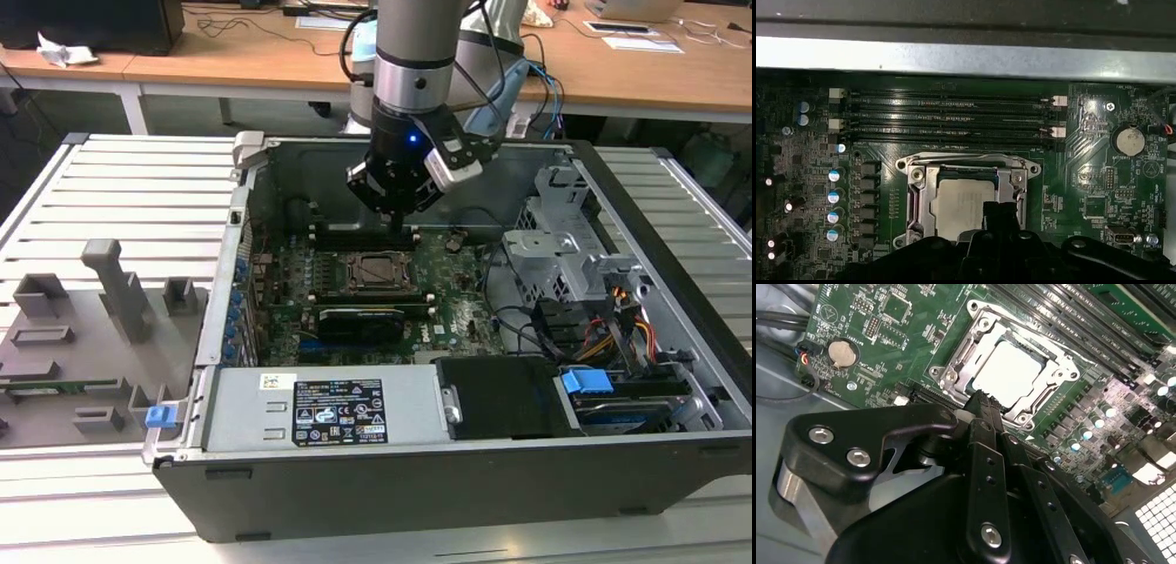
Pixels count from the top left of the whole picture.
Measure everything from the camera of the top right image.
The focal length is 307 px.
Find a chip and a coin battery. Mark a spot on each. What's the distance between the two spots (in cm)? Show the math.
Chip: at (959, 207), depth ≈ 20.9 cm
Coin battery: at (1130, 138), depth ≈ 21.1 cm
Offset in the image plane ≈ 12.7 cm
Depth offset = 21.1 - 20.9 = 0.2 cm
Distance = sqrt(offset in the image plane^2 + depth offset^2) = sqrt(12.7^2 + 0.2^2) = 12.7 cm
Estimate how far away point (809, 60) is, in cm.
6.7
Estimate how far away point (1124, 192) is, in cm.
21.8
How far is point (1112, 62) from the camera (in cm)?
6.8
